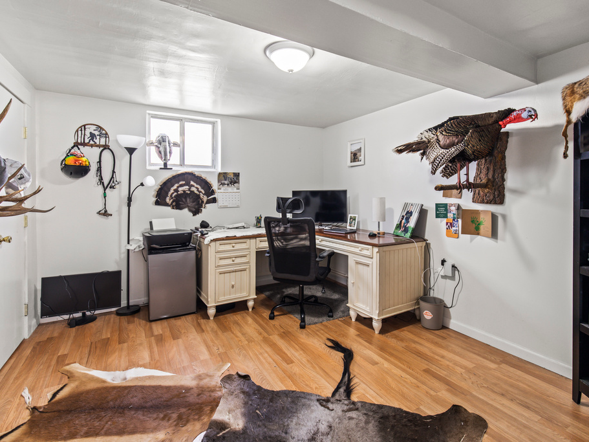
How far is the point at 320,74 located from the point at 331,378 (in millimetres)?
2397

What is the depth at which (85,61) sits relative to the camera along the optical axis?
2400 mm

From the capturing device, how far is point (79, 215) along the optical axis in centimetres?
329

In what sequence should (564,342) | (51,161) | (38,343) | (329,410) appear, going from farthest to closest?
(51,161) → (38,343) → (564,342) → (329,410)

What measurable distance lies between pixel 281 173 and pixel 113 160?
2.10 meters

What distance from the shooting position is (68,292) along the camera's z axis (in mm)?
3178

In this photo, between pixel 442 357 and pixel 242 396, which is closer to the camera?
pixel 242 396

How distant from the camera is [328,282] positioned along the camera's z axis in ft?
14.5

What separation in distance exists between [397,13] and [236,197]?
3012mm

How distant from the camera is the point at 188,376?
7.03 feet

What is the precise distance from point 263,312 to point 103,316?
1693 millimetres

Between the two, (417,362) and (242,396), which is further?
(417,362)

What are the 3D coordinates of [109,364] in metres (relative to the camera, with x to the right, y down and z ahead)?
(-1.40, 1.09, 2.32)

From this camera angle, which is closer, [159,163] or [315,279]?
[315,279]

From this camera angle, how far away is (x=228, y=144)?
4.04 metres

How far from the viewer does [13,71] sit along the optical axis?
2.53 meters

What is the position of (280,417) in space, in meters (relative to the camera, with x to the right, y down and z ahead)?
(-0.08, 1.12, 1.72)

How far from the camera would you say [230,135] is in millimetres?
4044

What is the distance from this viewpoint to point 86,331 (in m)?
2.92

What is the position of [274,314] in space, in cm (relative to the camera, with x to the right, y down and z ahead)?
(-21, 101, 325)

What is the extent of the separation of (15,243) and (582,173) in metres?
4.15

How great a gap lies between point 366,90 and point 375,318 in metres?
2.20

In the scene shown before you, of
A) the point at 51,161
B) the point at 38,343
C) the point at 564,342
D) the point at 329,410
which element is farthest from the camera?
the point at 51,161
